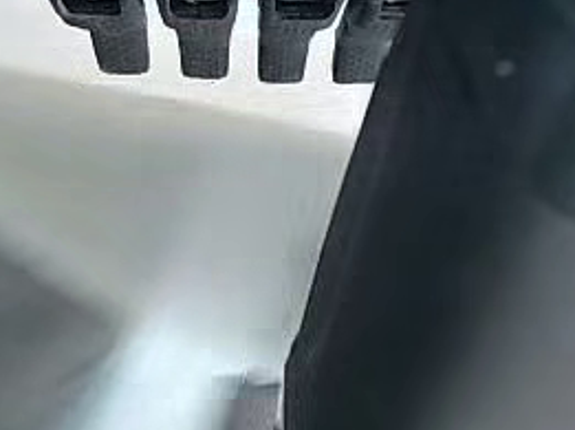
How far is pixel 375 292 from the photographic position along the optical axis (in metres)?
0.06

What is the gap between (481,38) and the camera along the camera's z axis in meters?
0.05

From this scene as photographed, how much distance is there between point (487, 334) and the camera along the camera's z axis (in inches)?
1.99

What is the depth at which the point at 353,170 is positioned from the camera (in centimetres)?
6.2

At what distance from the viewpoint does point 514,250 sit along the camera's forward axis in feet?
0.16

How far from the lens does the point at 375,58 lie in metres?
0.12

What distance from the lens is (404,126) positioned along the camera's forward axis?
2.11 inches

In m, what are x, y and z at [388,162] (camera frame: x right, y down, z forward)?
(0.008, -0.005, 0.055)

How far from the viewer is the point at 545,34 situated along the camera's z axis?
0.148 ft

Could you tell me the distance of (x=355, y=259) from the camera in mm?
59
